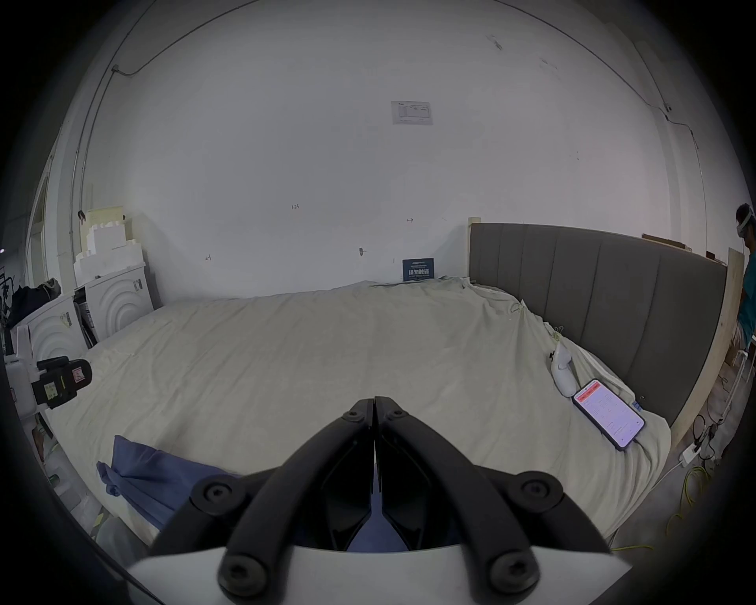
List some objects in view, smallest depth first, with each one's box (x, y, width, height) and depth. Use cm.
white handheld device: [551, 340, 27, 57], 32.6 cm
white paper notice: [391, 101, 41, 24], 93.4 cm
dark blue sign: [402, 258, 32, 24], 123.2 cm

